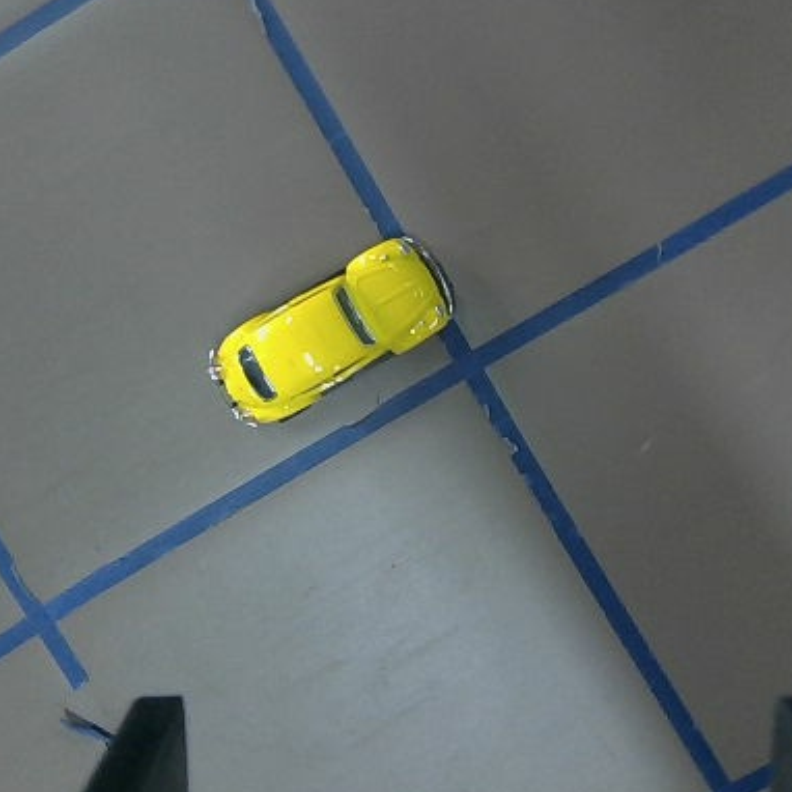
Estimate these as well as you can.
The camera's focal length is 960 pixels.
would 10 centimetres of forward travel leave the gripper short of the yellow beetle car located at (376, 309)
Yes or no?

yes

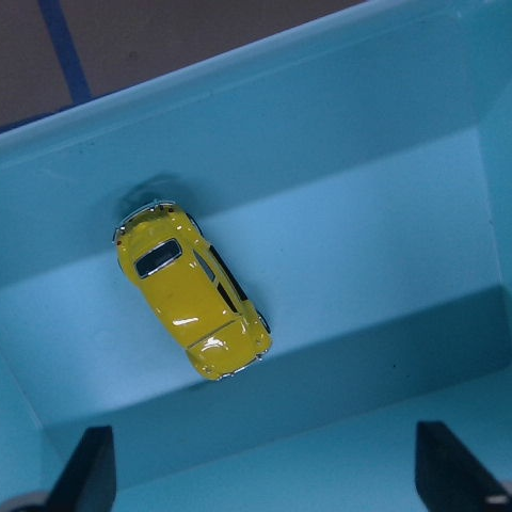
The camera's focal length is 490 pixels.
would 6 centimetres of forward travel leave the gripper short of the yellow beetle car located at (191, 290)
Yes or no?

yes

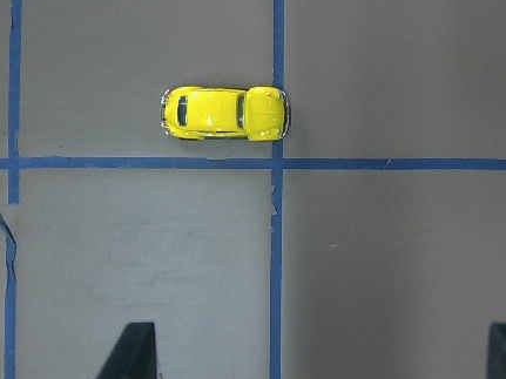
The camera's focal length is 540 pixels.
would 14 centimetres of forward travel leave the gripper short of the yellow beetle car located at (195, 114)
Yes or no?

yes

